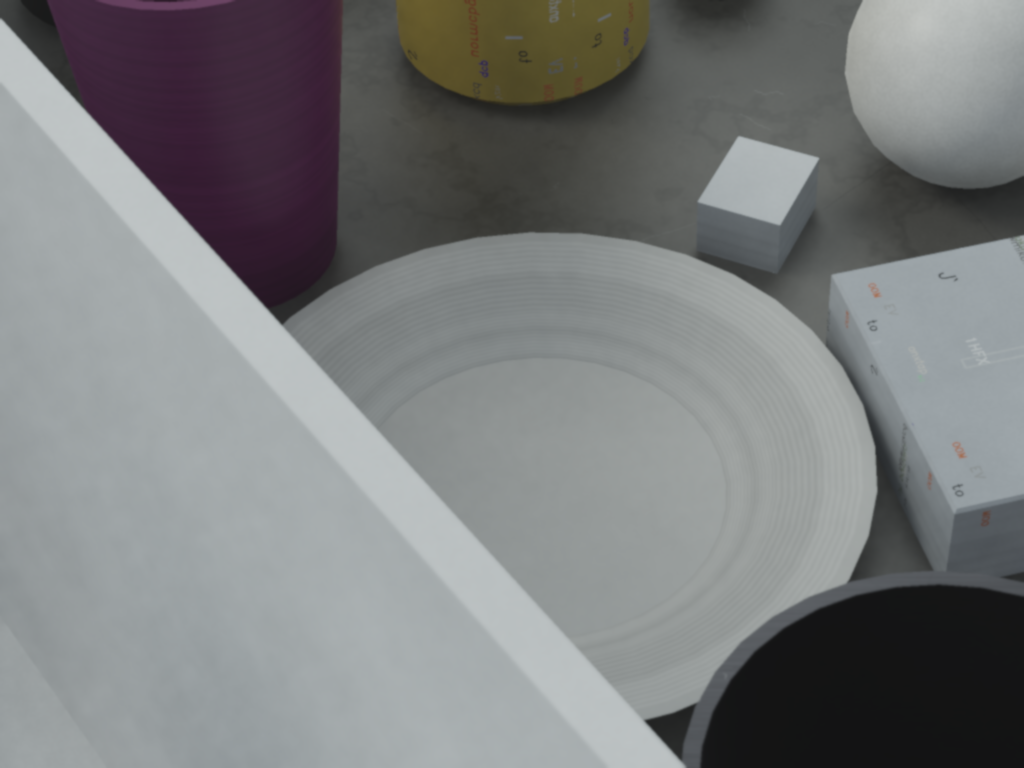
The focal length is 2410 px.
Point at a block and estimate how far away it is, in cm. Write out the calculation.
Location: (757, 204)
Edge pixels: (740, 262), (773, 146)
Size in the image = sqrt((773 - 740)**2 + (262 - 146)**2) = 121 px
Physical size ~ 3.3 cm
Depth = focal length * physical size / size in the image = 2410 * 3.3 / 121 = 65.7 cm
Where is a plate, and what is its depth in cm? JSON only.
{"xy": [613, 438], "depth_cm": 59.3}
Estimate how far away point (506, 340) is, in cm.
61.5
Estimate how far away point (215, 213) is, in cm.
60.3
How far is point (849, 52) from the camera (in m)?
0.641
